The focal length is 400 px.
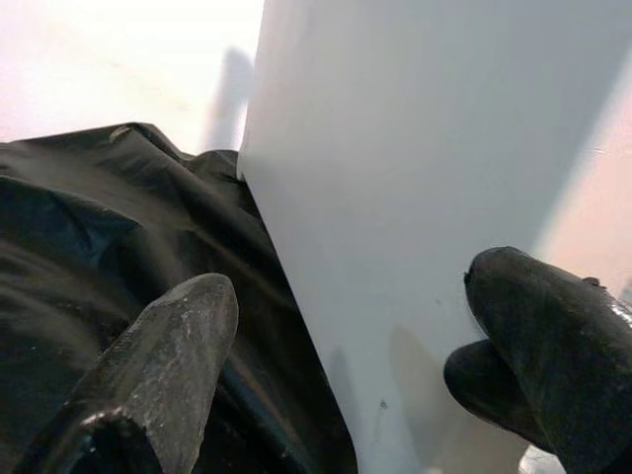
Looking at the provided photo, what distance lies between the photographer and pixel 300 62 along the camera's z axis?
0.294m

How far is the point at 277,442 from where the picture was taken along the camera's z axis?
0.210 m

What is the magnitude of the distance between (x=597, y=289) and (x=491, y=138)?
0.060 meters

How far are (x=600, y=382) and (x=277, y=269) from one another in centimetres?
28.4

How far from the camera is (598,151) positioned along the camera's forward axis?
0.094m

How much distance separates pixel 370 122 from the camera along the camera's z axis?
19.6cm

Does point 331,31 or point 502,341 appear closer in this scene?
point 502,341

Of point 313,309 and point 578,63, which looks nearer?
point 578,63

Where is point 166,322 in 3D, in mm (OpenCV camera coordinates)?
(-28, 16, 71)

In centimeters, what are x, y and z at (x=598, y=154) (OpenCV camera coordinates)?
(6.5, -1.9, 9.4)

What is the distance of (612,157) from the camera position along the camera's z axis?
0.093 metres

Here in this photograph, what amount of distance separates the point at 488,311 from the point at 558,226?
0.089 feet

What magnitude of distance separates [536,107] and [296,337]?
22.1cm

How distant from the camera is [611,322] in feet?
0.209

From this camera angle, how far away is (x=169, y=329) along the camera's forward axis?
0.070 m

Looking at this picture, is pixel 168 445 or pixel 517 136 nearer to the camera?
pixel 168 445

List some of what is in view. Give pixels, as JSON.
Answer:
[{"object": "white leg", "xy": [415, 198]}]

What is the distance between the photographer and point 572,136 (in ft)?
0.318
